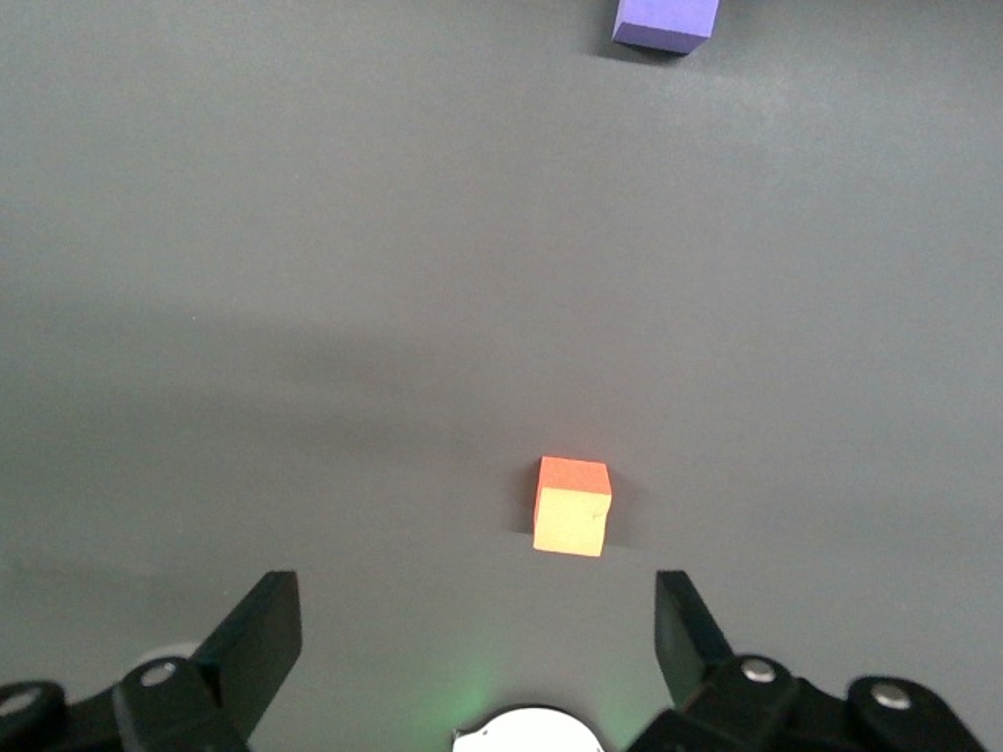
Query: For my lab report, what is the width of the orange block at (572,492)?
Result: 6.1 centimeters
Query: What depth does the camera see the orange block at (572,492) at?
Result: 51.9 centimeters
